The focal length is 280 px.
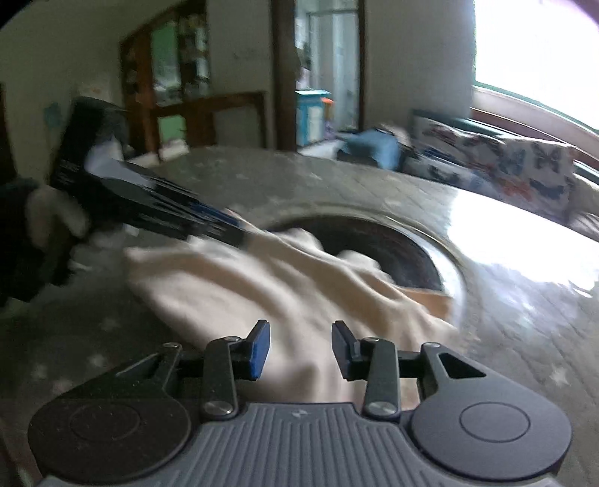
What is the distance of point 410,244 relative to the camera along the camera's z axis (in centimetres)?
30.7

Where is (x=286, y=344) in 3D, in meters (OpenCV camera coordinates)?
(-0.010, 0.056, 0.183)

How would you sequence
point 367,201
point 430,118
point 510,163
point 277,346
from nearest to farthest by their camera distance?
point 277,346 < point 367,201 < point 510,163 < point 430,118

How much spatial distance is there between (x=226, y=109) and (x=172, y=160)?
2.18 m

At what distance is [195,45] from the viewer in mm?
2438

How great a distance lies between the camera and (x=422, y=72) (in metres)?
1.43

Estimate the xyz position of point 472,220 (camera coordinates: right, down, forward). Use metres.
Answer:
(0.258, -0.063, 0.358)

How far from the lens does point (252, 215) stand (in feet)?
1.20

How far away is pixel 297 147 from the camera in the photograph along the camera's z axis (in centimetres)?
253.8

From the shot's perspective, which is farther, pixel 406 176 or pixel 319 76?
pixel 319 76

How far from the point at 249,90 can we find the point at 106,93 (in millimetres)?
2506

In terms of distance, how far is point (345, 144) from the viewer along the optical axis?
1.23 metres

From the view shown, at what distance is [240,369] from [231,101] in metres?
2.31

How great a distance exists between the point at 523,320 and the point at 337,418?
0.25 m

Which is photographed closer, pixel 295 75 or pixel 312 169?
pixel 312 169

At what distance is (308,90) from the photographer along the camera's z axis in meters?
3.14

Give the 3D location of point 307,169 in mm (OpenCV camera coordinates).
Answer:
(14, -176, 514)

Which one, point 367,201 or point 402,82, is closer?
point 367,201

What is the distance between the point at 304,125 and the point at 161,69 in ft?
9.81

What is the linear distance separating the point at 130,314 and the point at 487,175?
1.73 m

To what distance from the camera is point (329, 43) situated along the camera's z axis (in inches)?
126.33

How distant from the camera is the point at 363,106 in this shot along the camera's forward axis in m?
1.79

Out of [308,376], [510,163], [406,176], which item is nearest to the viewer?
[308,376]
